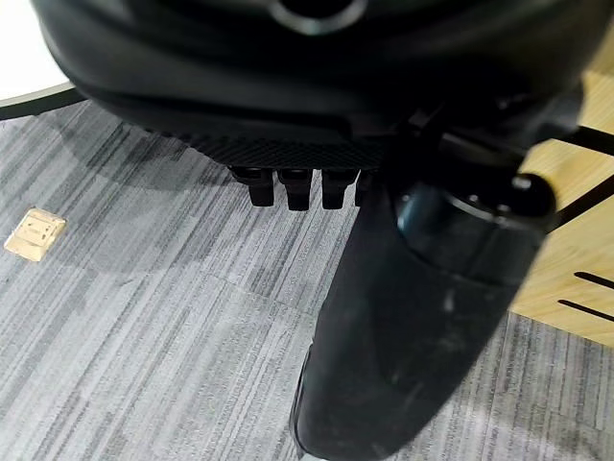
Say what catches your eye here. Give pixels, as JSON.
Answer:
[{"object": "small tan plate", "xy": [34, 234]}]

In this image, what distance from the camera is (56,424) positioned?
55.0 centimetres

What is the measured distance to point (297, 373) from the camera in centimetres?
57.4

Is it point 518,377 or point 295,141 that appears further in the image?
point 518,377

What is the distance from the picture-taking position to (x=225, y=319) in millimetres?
619

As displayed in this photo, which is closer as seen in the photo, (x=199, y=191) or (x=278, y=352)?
(x=278, y=352)

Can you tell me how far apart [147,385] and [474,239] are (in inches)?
27.68

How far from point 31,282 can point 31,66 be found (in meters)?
0.506

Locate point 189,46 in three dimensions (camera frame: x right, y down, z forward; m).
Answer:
(-0.019, -0.028, 0.041)

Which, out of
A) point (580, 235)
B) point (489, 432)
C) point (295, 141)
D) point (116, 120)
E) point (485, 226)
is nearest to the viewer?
point (485, 226)

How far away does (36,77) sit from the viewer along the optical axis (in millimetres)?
387

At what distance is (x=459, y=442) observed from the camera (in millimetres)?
522

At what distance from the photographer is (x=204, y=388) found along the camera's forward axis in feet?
1.862

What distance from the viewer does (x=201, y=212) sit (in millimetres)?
722

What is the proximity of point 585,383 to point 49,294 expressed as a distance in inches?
44.38

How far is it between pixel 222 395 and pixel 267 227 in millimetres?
362

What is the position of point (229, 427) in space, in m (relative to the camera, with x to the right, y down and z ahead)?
(-0.170, 0.341, 0.540)

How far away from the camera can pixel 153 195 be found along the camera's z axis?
74.6cm
